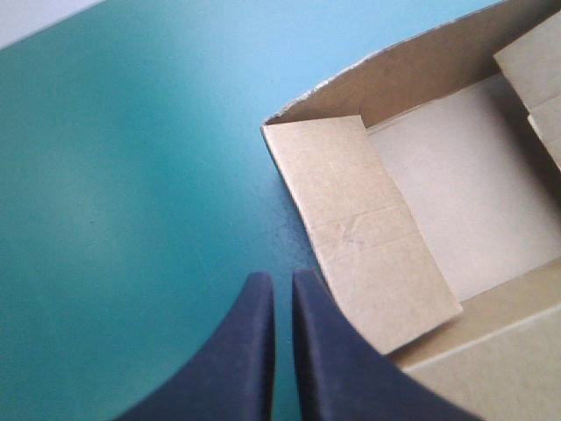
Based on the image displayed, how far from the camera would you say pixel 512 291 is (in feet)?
1.03

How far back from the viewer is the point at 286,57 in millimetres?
444

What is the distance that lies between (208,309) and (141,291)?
6.7 cm

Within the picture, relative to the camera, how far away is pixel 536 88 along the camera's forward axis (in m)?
0.30

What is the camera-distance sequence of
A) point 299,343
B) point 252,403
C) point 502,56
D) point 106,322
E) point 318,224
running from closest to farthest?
point 252,403
point 299,343
point 318,224
point 502,56
point 106,322

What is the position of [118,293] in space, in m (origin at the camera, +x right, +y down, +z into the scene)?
(-0.148, 0.098, 0.409)

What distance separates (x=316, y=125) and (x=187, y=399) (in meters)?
0.24

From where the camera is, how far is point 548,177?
1.215 ft

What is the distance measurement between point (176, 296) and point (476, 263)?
263 mm

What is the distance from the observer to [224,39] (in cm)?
46.0

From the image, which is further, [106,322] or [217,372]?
[106,322]

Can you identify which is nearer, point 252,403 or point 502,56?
point 252,403

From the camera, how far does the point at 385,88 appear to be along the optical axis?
32.5cm

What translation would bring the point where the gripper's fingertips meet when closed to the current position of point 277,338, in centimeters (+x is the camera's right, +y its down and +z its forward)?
(-0.1, 10.0, 26.0)

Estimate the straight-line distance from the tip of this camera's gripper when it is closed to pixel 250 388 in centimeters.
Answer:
5.4

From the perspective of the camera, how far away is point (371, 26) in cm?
43.6

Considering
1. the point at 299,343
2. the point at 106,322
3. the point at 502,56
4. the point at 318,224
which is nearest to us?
the point at 299,343

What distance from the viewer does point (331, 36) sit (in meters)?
0.44

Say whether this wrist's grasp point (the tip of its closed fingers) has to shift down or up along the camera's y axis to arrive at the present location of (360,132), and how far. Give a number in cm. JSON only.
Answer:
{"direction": "up", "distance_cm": 7.3}

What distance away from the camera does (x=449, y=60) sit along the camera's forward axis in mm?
324

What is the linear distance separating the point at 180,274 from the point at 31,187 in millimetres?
185

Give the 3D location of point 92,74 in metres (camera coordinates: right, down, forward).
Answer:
(-0.199, -0.123, 0.472)

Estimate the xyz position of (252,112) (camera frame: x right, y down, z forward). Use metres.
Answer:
(-0.024, -0.077, 0.436)

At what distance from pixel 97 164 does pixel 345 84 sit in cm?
28.0

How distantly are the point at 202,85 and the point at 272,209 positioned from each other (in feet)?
0.50

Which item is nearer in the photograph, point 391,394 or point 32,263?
point 391,394

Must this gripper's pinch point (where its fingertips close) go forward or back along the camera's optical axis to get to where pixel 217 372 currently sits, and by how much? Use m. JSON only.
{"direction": "back", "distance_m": 0.049}
